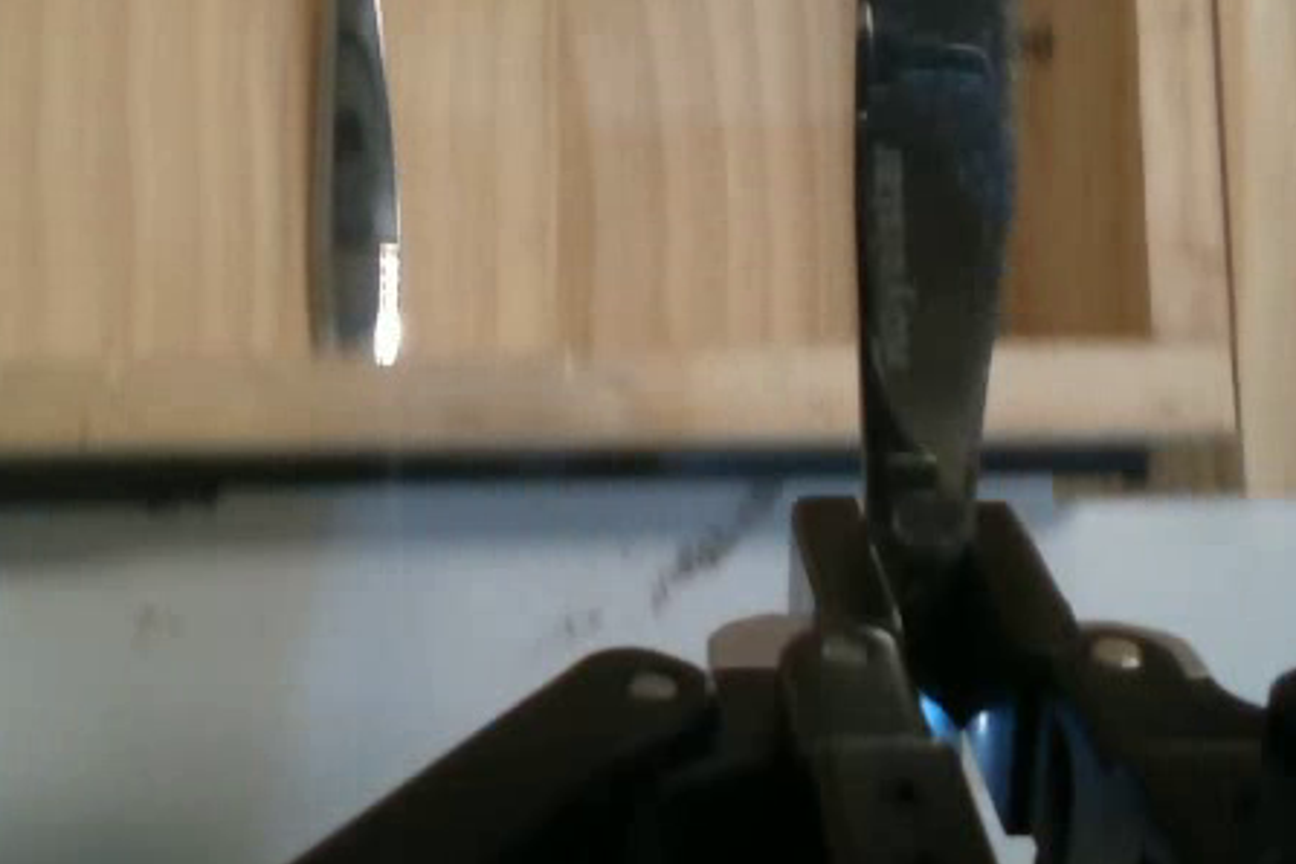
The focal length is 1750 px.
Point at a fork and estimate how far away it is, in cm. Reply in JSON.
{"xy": [358, 56], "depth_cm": 39.8}
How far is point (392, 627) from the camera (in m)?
0.401
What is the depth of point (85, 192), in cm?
39.3
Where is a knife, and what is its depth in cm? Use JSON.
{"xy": [932, 140], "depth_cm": 17.0}
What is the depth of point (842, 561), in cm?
17.1
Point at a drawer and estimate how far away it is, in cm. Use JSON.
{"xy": [39, 24], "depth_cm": 39.8}
